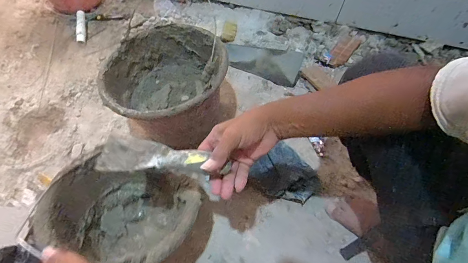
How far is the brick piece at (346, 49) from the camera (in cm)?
93.4
